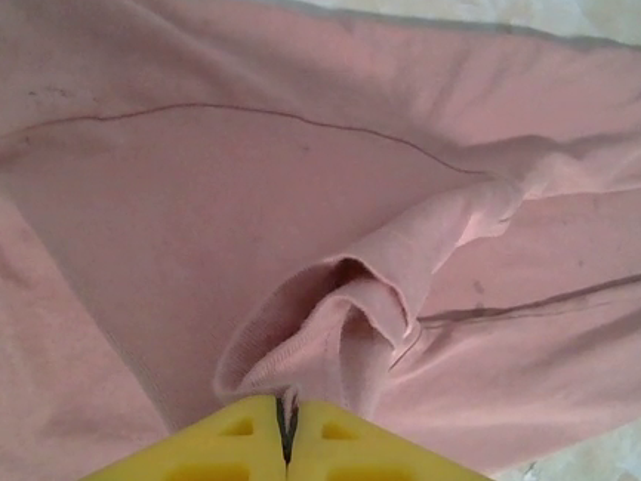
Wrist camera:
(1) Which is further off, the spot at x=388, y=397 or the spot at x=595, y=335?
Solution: the spot at x=595, y=335
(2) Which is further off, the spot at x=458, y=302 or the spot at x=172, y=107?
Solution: the spot at x=458, y=302
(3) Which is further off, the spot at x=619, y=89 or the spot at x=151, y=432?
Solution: the spot at x=619, y=89
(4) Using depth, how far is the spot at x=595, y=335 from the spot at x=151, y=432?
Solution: around 11.6 inches
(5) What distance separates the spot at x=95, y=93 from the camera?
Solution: around 8.5 inches
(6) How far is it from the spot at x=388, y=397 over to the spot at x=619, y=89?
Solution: around 9.8 inches
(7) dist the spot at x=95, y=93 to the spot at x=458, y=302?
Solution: around 8.8 inches
